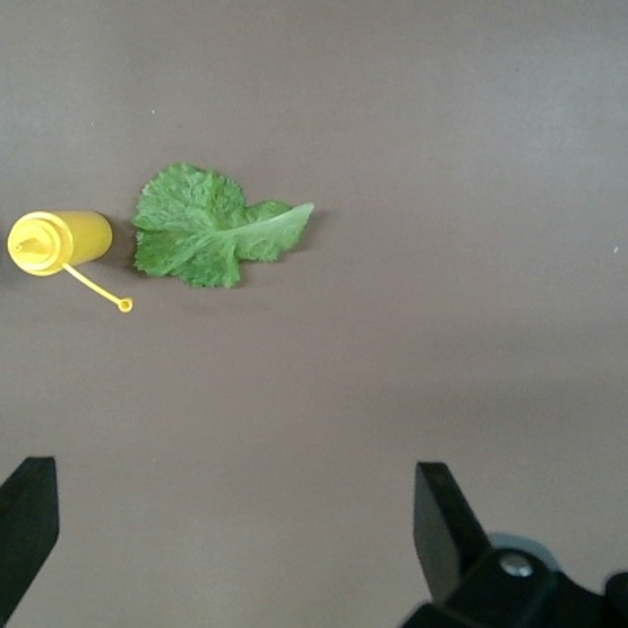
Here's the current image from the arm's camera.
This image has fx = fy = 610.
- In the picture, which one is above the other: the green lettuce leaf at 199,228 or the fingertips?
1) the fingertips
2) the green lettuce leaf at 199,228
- 2) the green lettuce leaf at 199,228
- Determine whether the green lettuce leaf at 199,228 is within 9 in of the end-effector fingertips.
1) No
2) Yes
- 1) No
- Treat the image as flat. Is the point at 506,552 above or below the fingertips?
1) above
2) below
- 2) below
